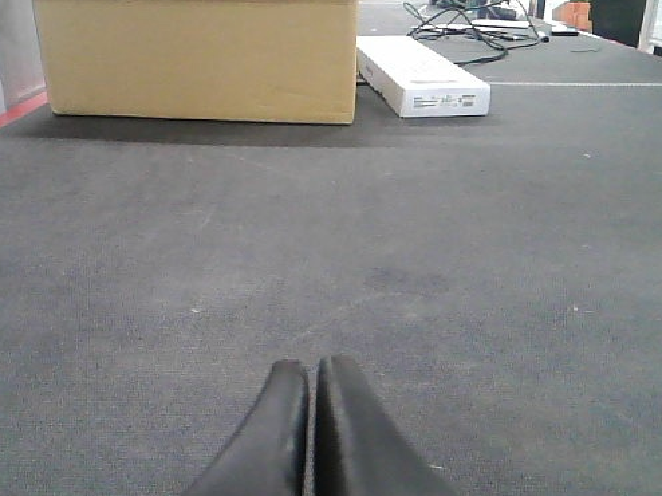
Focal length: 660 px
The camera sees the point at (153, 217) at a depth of 64.3 centimeters.
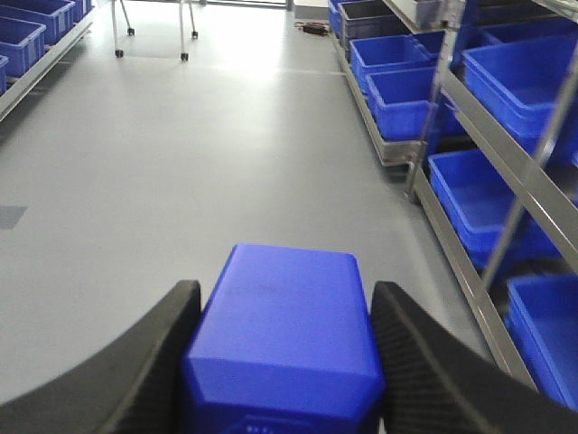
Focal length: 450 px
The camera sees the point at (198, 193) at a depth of 186.3 centimeters.
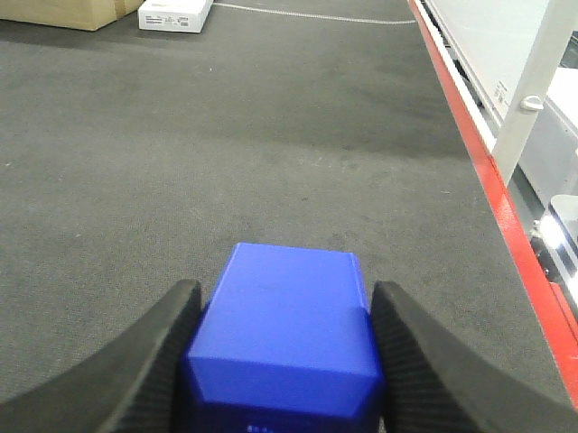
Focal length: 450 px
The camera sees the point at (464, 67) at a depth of 92.6 centimeters.
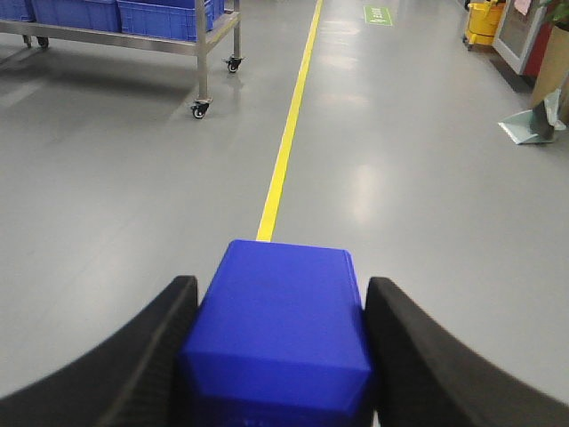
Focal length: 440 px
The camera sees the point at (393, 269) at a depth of 155.9 centimeters.
